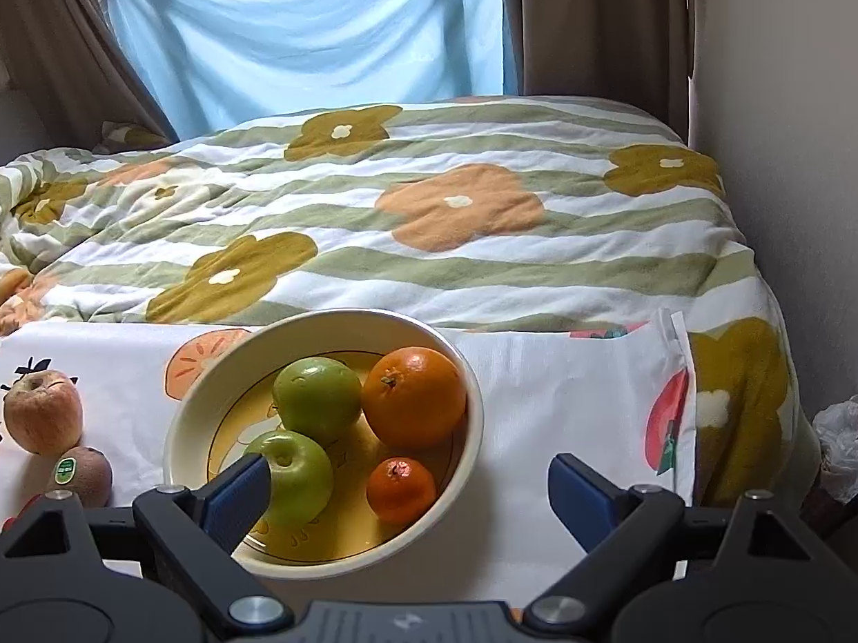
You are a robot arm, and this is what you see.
Keeping the camera still, which direction would the yellow bowl near [227, 408] have to move to be centred left-to-right in the image? Answer left or right.

right

From the camera's view, to reach the orange near [415, 396], which way must the yellow bowl near [227, 408] travel horizontally?

right

one word, left or right: which side of the brownish apple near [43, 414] is the orange near [415, 396] on in the picture?

right

Is the orange near [415, 396] narrow enough to be grasped by fingers that can open only to 1 inch? (yes/no)

no

